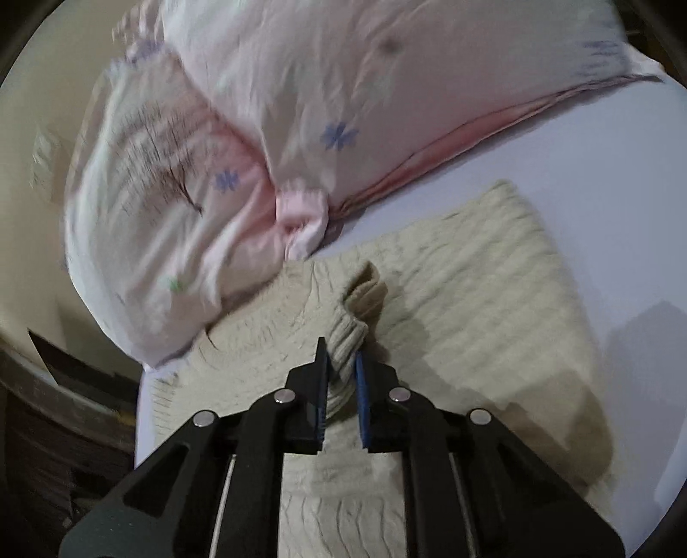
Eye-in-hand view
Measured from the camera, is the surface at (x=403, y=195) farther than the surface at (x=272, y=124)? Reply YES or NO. YES
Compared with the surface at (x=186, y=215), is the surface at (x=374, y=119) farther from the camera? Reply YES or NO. NO
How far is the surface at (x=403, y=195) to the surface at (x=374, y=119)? 7.0 cm
